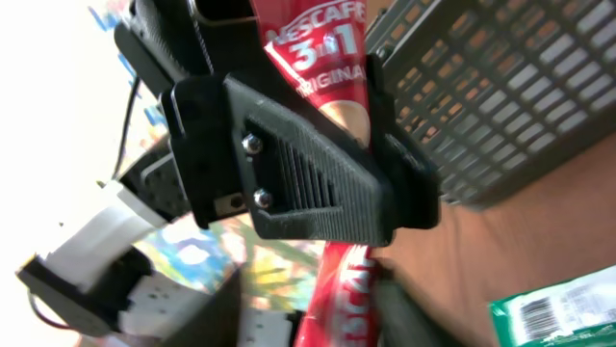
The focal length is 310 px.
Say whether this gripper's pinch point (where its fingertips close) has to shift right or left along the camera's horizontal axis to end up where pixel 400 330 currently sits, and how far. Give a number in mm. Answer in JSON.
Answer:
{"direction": "right", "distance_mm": 18}

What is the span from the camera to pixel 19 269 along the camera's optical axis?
30.6cm

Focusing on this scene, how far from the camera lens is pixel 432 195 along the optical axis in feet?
0.245

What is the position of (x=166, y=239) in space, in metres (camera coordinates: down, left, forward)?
(0.276, 0.564, 1.272)

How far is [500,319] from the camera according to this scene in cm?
33.8

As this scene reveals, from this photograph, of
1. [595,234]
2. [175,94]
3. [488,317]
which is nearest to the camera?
[175,94]

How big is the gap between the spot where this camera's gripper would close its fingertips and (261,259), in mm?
1191

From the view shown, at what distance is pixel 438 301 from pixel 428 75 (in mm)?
311

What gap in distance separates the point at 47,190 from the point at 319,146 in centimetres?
153.0

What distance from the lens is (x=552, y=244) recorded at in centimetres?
34.9

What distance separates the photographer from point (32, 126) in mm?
1072

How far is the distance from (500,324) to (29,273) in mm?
489

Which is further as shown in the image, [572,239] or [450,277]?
[450,277]

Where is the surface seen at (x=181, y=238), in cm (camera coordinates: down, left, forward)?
(26.7, 49.7, 125.3)

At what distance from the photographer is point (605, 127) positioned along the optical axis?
36.0 cm

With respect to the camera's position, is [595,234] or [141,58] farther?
[595,234]

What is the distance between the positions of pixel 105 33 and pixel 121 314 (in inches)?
32.49

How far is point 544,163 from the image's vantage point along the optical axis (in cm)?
39.7

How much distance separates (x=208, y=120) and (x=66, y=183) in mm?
1375

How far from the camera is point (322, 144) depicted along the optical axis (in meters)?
0.077

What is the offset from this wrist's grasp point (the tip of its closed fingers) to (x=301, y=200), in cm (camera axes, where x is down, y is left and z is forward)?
(-2.6, 0.1, 0.2)

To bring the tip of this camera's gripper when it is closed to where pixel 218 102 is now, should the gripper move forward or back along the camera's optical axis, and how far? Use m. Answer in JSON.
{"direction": "forward", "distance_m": 0.026}

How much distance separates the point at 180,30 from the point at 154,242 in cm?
130.6

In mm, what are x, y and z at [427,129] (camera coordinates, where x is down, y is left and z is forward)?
(-52, -150, 382)

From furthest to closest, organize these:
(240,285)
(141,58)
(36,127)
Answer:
(36,127)
(141,58)
(240,285)

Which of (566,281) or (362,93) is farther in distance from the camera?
(566,281)

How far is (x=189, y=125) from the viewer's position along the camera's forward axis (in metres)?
0.122
